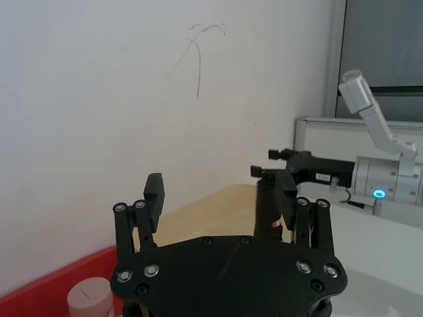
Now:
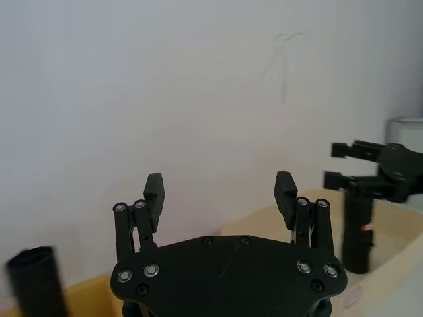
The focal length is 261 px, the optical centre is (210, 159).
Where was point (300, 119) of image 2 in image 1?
[216, 115]
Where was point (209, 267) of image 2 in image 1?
on the gripper
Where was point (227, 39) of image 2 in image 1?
[134, 20]
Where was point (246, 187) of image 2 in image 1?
hidden
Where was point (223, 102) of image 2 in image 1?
[130, 92]
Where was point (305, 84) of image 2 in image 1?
[220, 79]
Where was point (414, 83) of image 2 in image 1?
[317, 87]
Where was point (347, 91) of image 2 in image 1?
[261, 89]
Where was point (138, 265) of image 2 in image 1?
on the gripper
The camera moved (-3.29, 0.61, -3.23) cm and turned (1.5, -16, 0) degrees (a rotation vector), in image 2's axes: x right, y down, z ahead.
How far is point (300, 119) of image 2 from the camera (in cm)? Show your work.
In image 1: (216, 115)
Lens distortion: small
Corrected for the turn = (216, 115) rotated by (-1.5, 16, 0) degrees = (291, 120)
Parallax in x = 291 - 300 = -9 px, too small to triangulate
Estimated depth ≈ 63.2 cm
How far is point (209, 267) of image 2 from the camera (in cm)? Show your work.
In image 1: it moves with the camera, so can't triangulate
Estimated depth ≈ 10.7 cm
